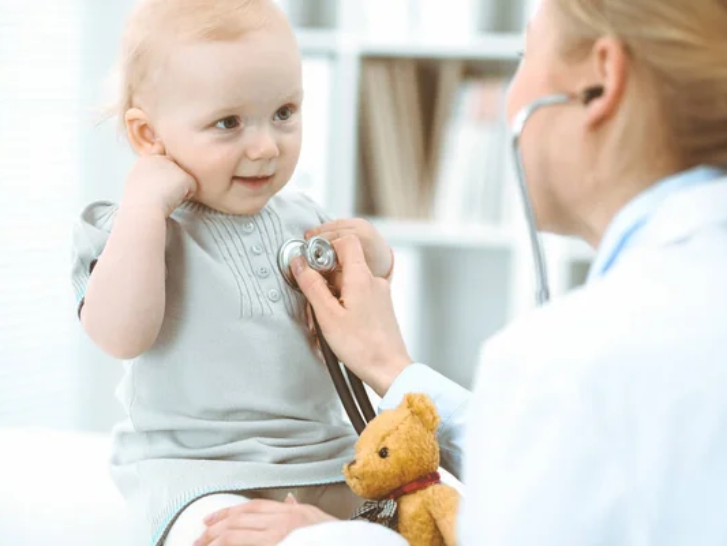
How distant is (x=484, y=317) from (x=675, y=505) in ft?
8.71

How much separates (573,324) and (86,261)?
25.0 inches

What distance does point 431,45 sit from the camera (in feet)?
9.36

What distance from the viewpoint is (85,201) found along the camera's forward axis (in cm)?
270

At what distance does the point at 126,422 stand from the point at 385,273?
40 cm

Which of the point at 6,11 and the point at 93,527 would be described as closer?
the point at 93,527

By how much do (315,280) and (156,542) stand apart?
36 centimetres

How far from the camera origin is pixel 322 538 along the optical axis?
0.97 metres

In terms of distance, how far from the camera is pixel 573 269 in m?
2.98

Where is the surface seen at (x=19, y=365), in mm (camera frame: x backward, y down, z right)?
(-2523, 231, -861)

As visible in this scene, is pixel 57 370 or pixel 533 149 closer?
pixel 533 149

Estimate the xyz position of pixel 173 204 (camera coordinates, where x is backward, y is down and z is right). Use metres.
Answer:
(-1.15, -0.08, -0.22)

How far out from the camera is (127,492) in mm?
1260

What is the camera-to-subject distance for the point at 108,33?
2.74m

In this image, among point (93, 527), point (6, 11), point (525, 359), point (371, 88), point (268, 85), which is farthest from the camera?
point (371, 88)

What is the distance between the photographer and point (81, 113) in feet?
8.67

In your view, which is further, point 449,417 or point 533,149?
point 449,417

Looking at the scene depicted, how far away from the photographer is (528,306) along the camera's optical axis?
9.51 feet

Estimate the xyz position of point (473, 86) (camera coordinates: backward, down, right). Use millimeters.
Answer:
(-2915, -542, 321)

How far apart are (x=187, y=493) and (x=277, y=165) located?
398 millimetres

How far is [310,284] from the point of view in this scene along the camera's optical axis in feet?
4.04

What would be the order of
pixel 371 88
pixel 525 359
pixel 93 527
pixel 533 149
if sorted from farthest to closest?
1. pixel 371 88
2. pixel 93 527
3. pixel 533 149
4. pixel 525 359

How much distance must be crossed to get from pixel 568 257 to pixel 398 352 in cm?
165
